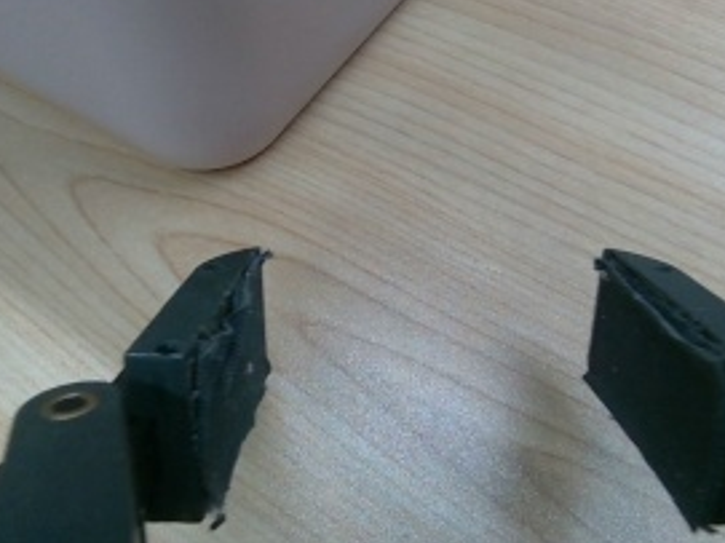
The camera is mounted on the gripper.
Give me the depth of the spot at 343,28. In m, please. 0.146 m.
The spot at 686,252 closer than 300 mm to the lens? Yes.
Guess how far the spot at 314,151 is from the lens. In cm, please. 14.6 cm.
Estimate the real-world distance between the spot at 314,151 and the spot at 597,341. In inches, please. 3.4 in.
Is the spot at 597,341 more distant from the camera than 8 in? No.
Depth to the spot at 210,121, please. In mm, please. 125 mm.
